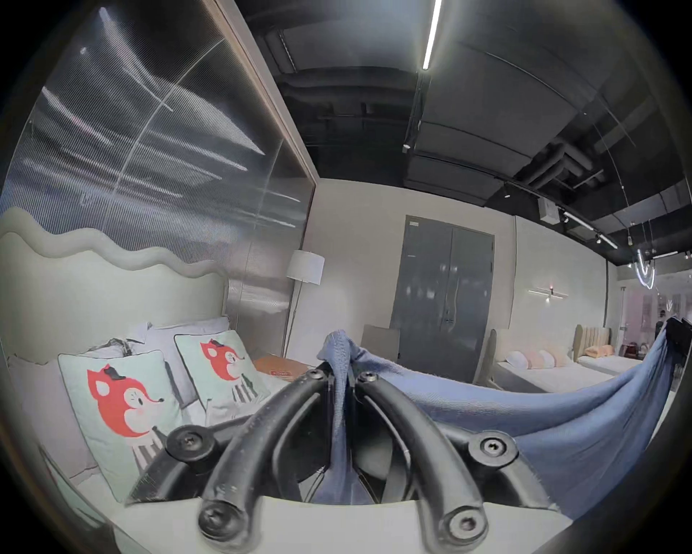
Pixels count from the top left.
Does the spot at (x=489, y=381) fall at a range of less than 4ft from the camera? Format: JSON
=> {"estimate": false}
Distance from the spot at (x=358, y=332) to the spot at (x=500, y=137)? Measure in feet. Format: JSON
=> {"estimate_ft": 9.2}
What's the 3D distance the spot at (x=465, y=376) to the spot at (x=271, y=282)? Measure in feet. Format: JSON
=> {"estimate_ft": 9.6}
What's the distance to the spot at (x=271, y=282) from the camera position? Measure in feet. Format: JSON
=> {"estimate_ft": 6.9}
